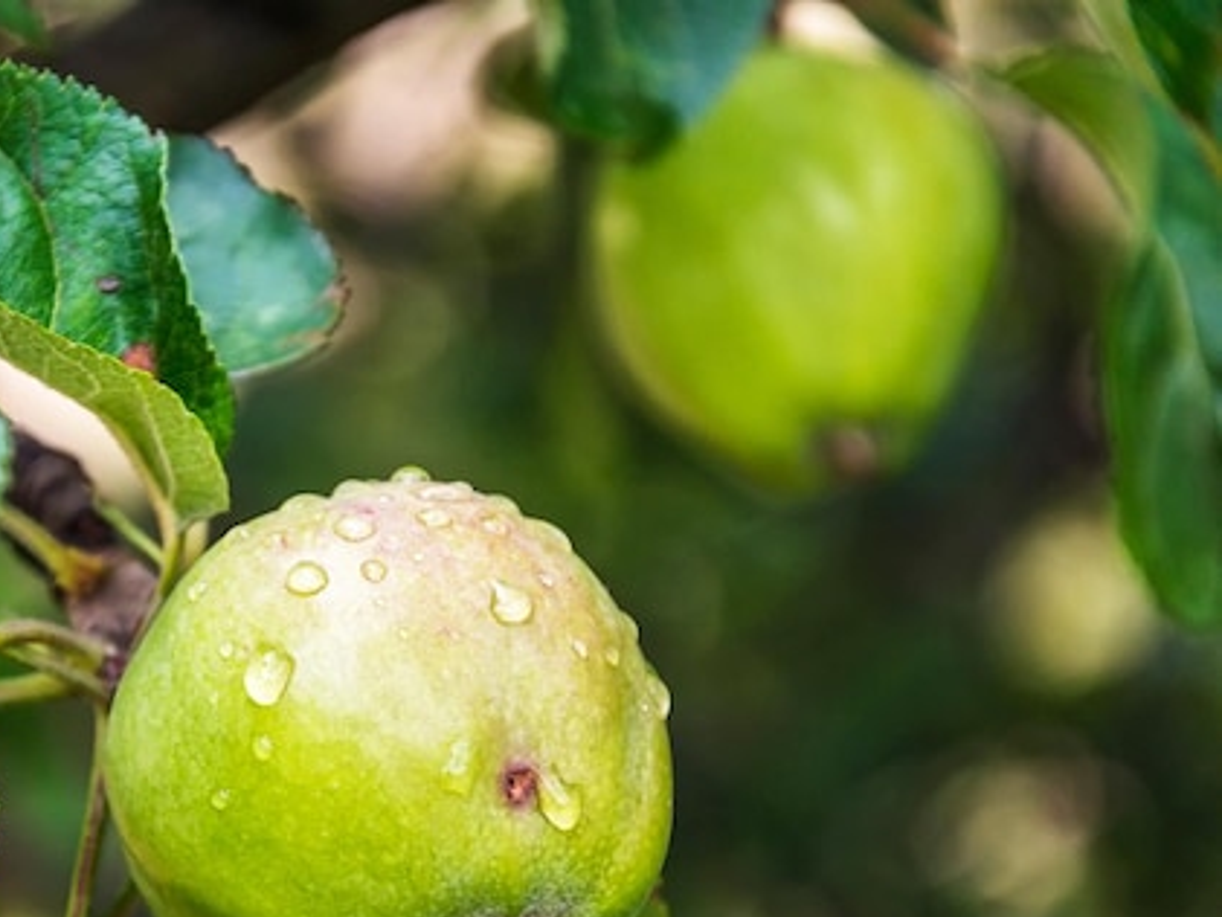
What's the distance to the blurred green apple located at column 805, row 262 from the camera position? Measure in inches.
20.3in
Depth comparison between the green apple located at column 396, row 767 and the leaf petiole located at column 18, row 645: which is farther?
the leaf petiole
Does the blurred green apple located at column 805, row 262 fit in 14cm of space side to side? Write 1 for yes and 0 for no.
1
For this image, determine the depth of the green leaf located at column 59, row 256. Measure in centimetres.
32.8cm
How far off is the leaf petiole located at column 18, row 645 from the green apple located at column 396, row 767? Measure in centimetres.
5.8cm
